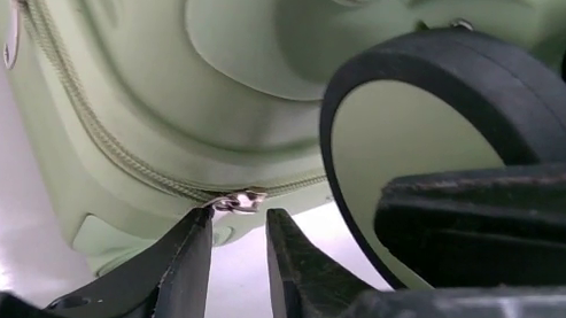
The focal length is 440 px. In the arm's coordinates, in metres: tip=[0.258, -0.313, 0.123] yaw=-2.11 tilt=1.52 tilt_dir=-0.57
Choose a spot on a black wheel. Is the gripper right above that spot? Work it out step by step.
Black wheel: at (439, 100)
Going straight down, the gripper lands at: (234, 213)
Error right in the picture ≈ -0.009 m, after correcting for the viewing angle (in raw pixels, the point is right of the landing spot)
Error up in the picture ≈ -0.030 m, after correcting for the viewing angle (in raw pixels, the point is above the landing spot)
Picture right, in the arm's axes = (cos(yaw), sin(yaw)) = (cos(-2.11), sin(-2.11)) = (-0.513, -0.858)
Picture up, in the arm's axes = (-sin(yaw), cos(yaw)) = (0.858, -0.513)
Move = error right × picture right + error up × picture up = -0.009 × (-0.513, -0.858) + (-0.030) × (0.858, -0.513) = (-0.021, 0.023) m
New position = tip + move = (0.258, -0.313) + (-0.021, 0.023) = (0.237, -0.290) m
Length of the move = √((-0.021)² + 0.023²) = 0.031 m
Lined up (within 0.02 m)? 0.031 ≥ 0.02, so no
